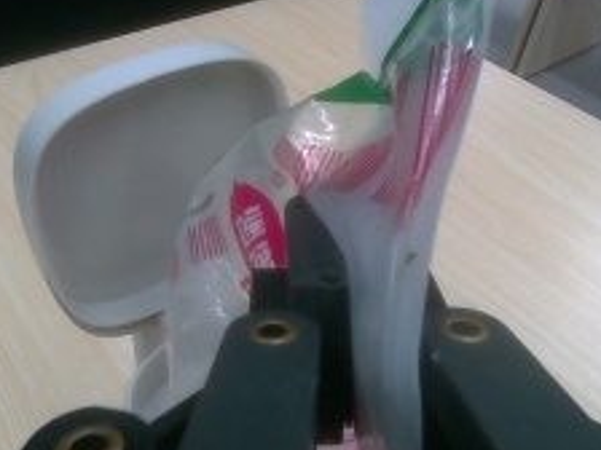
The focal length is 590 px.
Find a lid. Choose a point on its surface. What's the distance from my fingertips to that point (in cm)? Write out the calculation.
Where the fingertips would meet: at (324, 229), depth ≈ 11.2 cm
Lid: at (122, 140), depth ≈ 13.6 cm
Forward = object depth - fingertip depth = 13.6 - 11.2 = 2.4 cm
Right of the fingertips ≈ -4.5 cm
Down from the fingertips ≈ -1.9 cm
Distance = √(forward² + right² + down²) = √(2.4² + (-4.5)² + (-1.9)²) = 5.4 cm
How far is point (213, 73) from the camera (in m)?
0.14
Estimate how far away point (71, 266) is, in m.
0.14
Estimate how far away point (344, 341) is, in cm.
8.1
